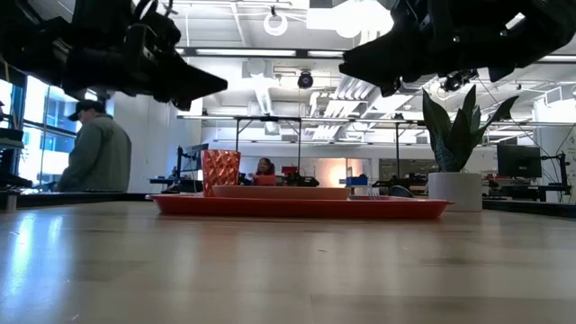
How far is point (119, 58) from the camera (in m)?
0.31
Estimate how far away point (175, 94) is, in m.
0.39
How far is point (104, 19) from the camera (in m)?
0.39
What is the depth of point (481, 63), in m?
0.38
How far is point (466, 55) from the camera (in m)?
0.36
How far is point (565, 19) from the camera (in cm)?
34.2
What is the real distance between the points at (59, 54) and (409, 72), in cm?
46.9
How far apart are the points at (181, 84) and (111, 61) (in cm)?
9.3
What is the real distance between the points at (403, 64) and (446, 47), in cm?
6.5
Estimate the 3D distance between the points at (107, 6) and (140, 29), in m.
0.13
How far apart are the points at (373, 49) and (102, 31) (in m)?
0.35
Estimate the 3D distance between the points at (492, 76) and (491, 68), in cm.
1.1
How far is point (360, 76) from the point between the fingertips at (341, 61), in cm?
3.7
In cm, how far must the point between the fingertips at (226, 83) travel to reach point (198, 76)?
3.7
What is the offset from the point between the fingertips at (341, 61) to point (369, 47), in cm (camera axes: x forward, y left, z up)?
-2.7, -2.9, 0.9
